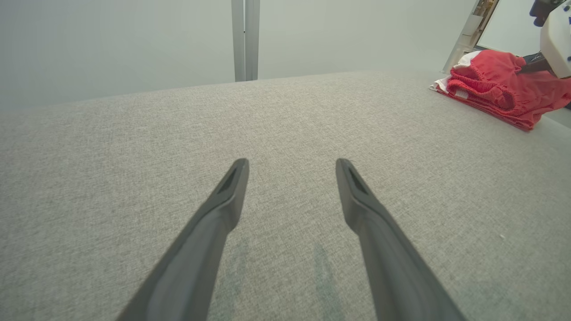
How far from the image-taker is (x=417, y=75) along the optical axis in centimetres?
49.0

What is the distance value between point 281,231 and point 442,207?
0.445 feet

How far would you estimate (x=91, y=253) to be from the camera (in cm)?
11.8

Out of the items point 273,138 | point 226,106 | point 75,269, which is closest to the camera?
point 75,269

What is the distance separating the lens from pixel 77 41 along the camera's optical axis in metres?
0.434

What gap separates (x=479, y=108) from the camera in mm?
353

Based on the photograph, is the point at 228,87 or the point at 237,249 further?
the point at 228,87

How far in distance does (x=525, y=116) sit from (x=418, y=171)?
0.284 m

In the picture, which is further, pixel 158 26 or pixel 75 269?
pixel 158 26

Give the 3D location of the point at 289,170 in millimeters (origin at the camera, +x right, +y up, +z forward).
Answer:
(4, -14, 186)

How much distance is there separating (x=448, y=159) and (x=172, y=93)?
35.0 centimetres

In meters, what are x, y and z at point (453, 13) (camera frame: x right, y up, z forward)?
(0.755, 0.631, 0.932)

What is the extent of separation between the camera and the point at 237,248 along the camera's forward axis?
131 millimetres

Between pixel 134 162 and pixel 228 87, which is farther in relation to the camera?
pixel 228 87

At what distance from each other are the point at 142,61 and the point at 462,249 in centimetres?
66.6

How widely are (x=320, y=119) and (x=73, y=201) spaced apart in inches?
9.17

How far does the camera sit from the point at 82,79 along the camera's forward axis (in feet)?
1.561

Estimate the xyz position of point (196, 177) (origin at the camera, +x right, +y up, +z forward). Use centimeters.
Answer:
(-6.9, -1.8, 16.9)

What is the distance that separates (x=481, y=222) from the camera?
0.557 ft

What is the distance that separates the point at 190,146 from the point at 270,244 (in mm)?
118

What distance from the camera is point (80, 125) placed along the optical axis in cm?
21.2

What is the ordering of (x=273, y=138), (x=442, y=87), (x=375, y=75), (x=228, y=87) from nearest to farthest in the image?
1. (x=273, y=138)
2. (x=228, y=87)
3. (x=442, y=87)
4. (x=375, y=75)

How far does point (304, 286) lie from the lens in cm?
12.0
